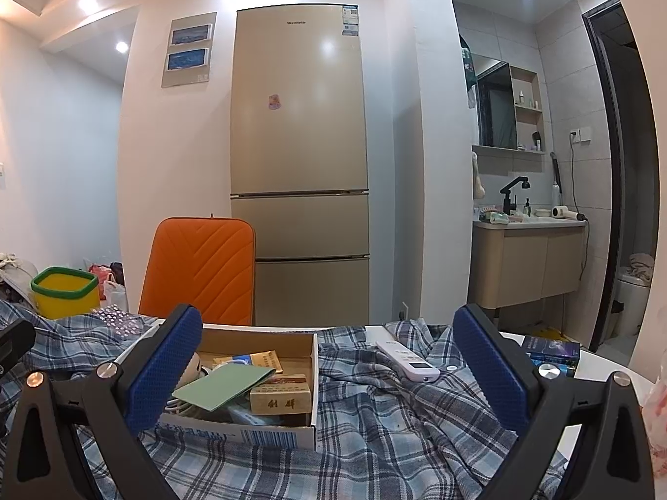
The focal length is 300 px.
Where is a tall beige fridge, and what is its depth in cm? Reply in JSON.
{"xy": [296, 124], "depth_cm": 109.9}
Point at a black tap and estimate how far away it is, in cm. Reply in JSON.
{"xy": [526, 184], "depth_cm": 145.4}
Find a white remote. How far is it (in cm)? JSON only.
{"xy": [411, 364], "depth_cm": 32.1}
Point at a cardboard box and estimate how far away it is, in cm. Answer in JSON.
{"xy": [296, 349], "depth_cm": 39.1}
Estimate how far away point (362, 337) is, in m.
0.466
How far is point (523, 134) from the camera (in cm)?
163.2
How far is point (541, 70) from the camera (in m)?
1.636
